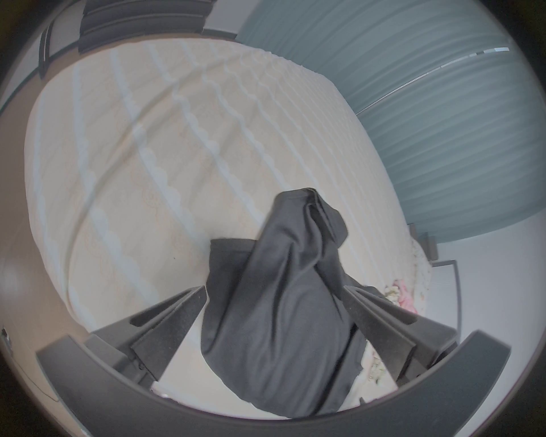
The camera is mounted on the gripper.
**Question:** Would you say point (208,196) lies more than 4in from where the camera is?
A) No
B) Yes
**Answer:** B

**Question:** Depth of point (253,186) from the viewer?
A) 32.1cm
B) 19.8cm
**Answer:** B

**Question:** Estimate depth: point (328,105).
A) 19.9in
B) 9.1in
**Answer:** A

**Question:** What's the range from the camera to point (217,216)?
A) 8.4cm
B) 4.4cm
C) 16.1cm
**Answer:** C

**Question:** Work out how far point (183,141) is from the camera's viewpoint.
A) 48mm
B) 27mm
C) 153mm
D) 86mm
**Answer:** C

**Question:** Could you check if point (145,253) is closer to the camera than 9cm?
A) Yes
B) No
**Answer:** B

